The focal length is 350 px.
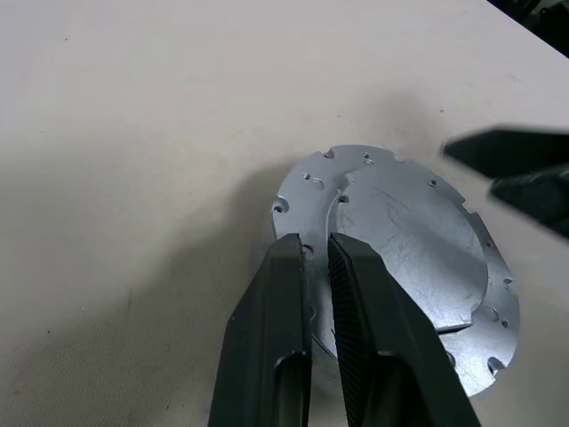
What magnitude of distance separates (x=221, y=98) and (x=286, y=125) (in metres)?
0.036

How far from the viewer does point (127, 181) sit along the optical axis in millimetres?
136

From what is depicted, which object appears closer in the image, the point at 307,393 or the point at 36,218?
the point at 307,393

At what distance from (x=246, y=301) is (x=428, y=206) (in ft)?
0.281

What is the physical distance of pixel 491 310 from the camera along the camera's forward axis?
116 mm

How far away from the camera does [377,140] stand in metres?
0.207

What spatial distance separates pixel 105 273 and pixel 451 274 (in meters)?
0.114

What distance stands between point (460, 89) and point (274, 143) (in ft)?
0.647

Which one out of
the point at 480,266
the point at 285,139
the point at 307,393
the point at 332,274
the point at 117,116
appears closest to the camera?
the point at 307,393

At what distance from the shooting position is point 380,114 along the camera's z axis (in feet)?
0.734

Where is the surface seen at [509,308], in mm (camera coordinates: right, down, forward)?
(80, 33, 120)

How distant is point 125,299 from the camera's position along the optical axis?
11.4 centimetres

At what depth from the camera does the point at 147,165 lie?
0.143 meters

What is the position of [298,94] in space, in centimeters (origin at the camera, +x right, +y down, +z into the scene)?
(1.0, -7.0, 20.4)

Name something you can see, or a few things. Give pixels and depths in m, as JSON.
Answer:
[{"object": "lid", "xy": [400, 258], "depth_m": 0.111}]

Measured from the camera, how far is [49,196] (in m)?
0.122

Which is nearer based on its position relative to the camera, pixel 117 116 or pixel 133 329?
pixel 133 329

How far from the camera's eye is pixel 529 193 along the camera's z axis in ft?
0.383
